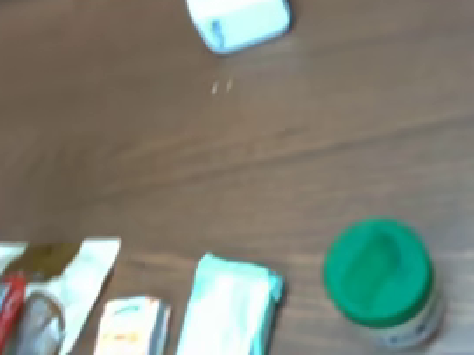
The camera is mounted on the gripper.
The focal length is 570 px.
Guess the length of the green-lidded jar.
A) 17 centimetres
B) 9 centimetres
B)
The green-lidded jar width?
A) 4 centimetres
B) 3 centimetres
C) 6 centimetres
C)
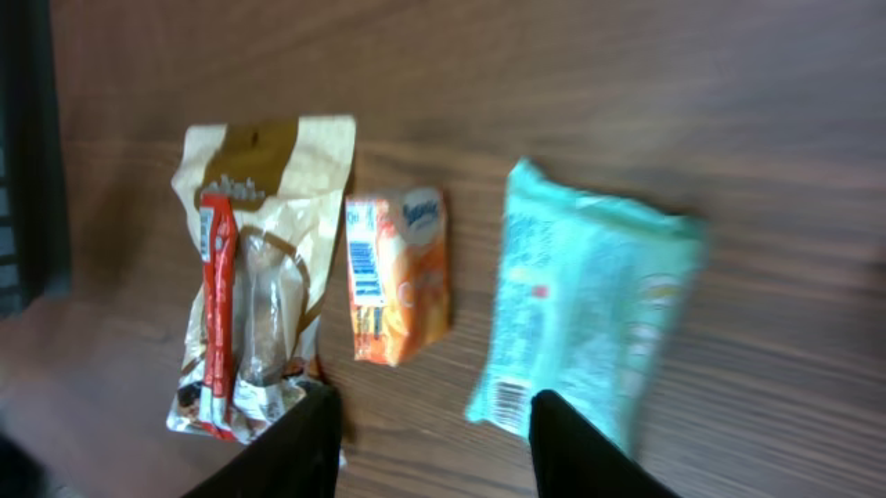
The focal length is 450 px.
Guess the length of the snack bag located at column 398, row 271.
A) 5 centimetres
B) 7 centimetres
B)
